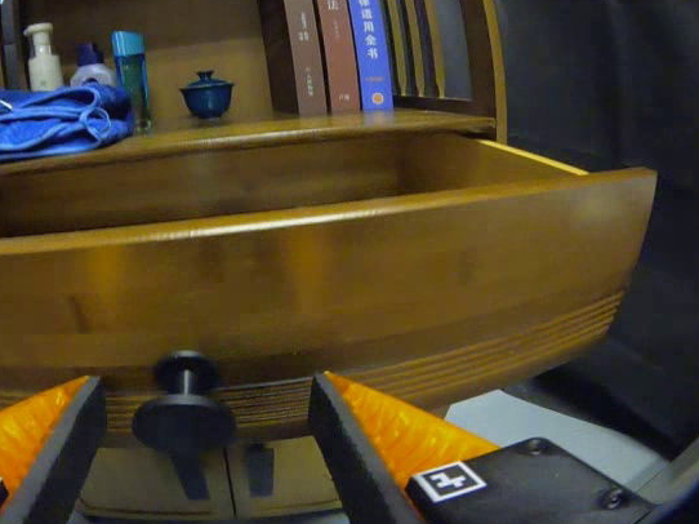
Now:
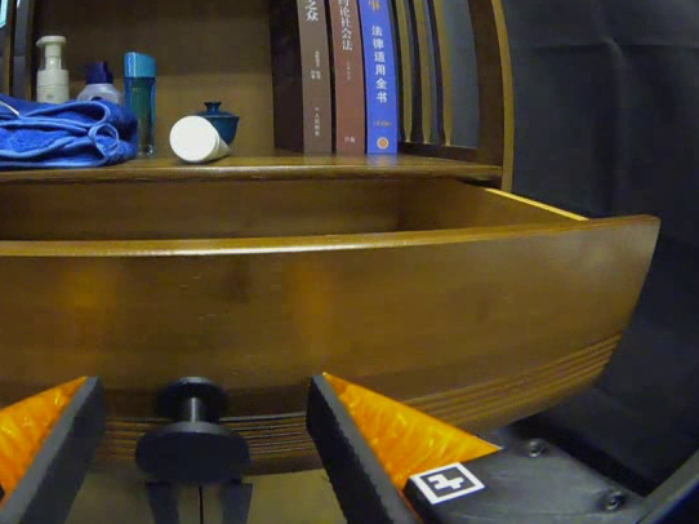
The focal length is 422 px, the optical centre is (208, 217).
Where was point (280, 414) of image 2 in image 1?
[274, 382]
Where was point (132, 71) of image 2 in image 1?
[121, 50]
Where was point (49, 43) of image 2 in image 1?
[36, 31]
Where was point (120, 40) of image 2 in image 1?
[107, 20]
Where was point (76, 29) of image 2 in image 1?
[62, 13]
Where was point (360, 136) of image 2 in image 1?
[354, 93]
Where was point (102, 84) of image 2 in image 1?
[94, 65]
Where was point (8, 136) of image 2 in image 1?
[3, 130]
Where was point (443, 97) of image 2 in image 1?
[432, 51]
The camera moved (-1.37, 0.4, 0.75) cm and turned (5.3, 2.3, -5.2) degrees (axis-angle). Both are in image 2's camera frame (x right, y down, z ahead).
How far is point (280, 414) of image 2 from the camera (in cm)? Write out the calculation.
In image 1: (274, 382)
Lens distortion: too large to triangulate
Depth by eye ≈ 15.3 cm
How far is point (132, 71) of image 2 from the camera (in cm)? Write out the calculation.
In image 1: (121, 50)
Lens distortion: too large to triangulate
Depth by eye ≈ 47.4 cm
